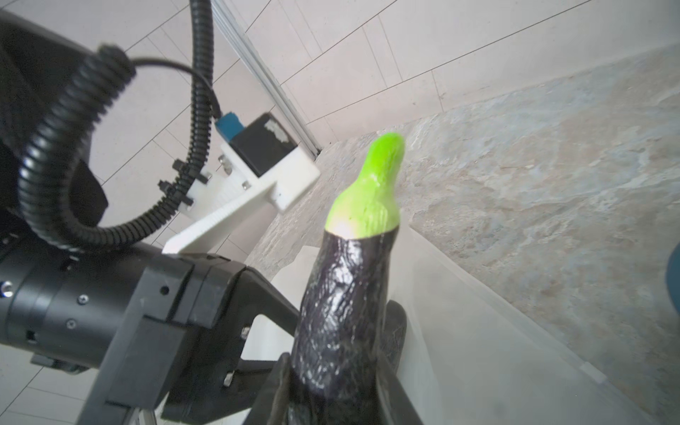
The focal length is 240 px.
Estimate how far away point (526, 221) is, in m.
0.26
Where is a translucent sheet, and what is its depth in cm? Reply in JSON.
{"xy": [506, 369], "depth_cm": 19.8}
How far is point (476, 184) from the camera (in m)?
0.33
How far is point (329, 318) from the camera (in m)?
0.07
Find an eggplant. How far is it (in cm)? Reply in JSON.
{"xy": [336, 346], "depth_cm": 6.9}
